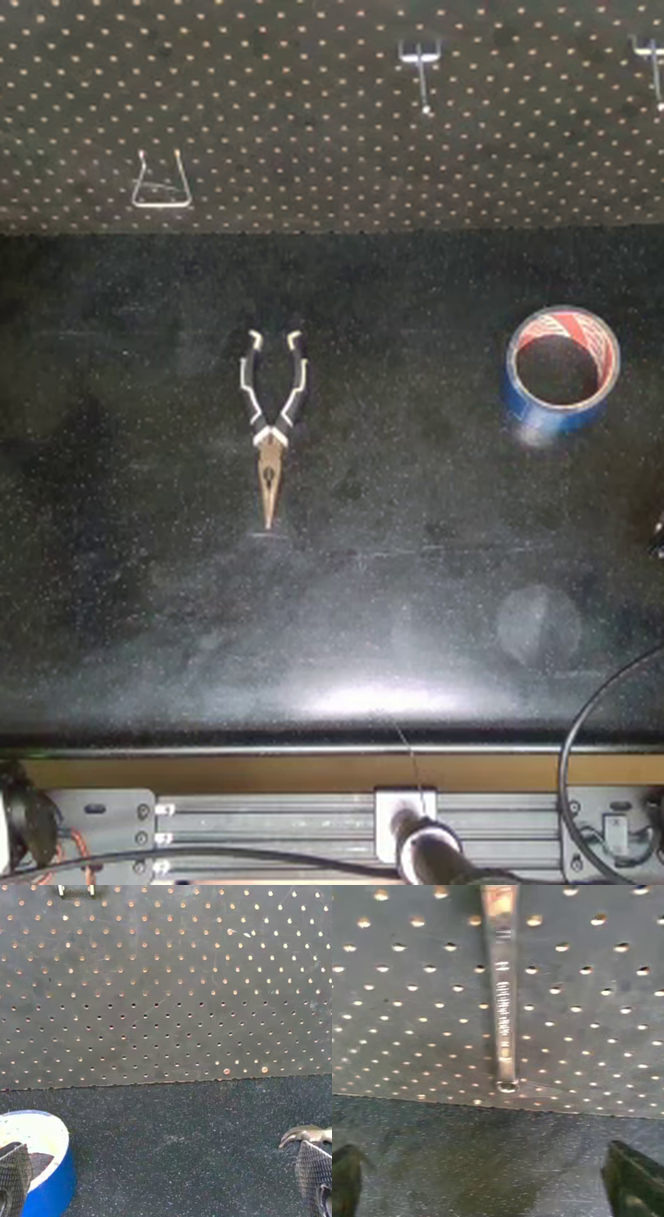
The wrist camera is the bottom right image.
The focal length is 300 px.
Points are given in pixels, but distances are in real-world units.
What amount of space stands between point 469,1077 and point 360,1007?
9.7cm

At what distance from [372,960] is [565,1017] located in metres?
0.11

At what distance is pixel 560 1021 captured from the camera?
0.578ft

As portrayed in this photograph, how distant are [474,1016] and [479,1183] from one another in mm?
143

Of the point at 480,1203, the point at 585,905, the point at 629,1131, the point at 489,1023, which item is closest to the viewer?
the point at 585,905

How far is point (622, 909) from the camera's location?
122 millimetres

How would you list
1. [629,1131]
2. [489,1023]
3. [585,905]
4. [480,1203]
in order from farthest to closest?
[629,1131] → [480,1203] → [489,1023] → [585,905]

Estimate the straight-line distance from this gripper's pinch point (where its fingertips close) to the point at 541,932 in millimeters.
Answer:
98

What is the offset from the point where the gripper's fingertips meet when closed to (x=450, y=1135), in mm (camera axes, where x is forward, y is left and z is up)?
(166, 35, -39)

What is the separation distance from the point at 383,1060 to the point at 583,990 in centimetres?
15.6

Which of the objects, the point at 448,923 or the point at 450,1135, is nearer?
the point at 448,923

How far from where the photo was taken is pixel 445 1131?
26.4 centimetres

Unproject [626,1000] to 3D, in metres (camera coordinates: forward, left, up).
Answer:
(0.160, -0.066, 0.026)

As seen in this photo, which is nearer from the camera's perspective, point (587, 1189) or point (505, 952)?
point (505, 952)

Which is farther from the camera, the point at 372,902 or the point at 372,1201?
the point at 372,1201

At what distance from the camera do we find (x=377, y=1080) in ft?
0.83

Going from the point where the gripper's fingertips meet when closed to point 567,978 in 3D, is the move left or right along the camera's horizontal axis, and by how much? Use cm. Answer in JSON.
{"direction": "right", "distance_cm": 4.1}

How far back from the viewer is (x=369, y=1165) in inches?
9.83

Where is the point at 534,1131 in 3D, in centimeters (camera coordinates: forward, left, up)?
(26.2, -3.1, -7.0)

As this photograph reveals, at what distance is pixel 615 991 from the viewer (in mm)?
156

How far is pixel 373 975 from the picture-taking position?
0.517 feet

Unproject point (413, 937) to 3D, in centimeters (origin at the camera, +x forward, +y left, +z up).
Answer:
(13.8, 4.0, 5.3)

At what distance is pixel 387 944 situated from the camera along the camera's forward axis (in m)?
0.14

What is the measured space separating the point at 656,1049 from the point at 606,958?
0.262 feet

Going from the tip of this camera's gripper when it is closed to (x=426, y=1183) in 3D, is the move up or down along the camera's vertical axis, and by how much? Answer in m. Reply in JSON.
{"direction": "down", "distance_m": 0.073}

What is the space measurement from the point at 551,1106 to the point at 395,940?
18.4 centimetres

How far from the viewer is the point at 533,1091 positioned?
0.24 metres
